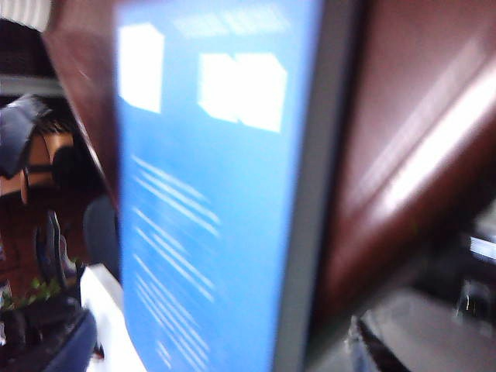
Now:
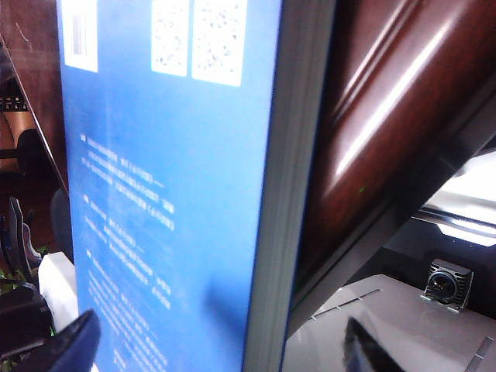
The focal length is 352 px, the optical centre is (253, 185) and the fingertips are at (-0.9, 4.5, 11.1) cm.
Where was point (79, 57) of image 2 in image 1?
[142, 100]
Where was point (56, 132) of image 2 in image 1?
[107, 153]
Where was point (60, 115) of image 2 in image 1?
[112, 140]
